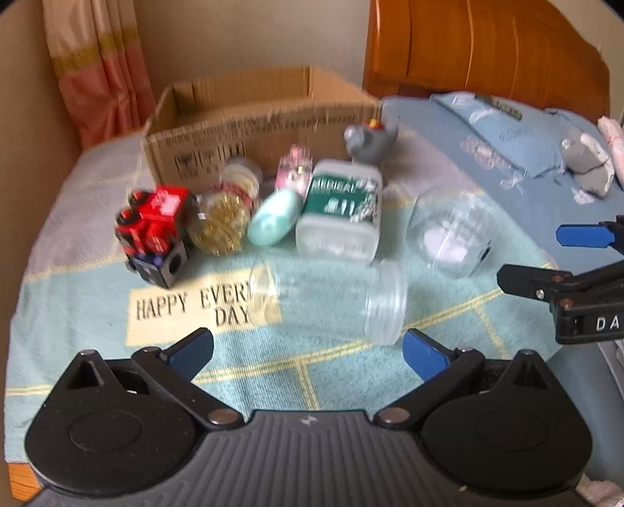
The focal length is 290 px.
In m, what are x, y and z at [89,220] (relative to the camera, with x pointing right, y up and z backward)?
(-0.251, 0.047, -0.260)

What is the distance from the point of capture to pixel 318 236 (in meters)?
0.21

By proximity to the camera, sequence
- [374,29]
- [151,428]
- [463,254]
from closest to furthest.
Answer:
[151,428]
[463,254]
[374,29]

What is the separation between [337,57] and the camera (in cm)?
84.2

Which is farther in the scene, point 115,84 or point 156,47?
point 156,47

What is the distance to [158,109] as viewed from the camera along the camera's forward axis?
0.29m

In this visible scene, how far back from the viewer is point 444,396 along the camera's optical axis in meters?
0.07

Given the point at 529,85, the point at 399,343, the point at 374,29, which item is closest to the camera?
the point at 399,343

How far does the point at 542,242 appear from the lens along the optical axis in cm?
41.1

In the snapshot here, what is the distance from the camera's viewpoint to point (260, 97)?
44.4 centimetres

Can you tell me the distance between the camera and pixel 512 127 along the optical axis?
1.948ft

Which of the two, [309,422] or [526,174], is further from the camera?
[526,174]

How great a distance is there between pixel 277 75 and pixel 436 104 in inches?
24.29

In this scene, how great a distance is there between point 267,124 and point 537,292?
0.26 meters

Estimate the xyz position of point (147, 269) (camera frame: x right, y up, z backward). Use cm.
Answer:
(-12.2, -0.5, -19.6)

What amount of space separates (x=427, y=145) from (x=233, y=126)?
286 mm

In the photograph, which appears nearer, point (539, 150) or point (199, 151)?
point (199, 151)

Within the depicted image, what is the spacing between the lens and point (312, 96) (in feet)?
1.51

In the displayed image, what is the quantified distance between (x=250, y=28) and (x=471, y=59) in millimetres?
758

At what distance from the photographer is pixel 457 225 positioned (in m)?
0.27

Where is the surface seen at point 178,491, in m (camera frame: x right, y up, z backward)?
(-0.023, -0.040, -0.035)

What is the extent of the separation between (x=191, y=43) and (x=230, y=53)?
14.0cm

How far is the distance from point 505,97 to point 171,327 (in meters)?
1.29
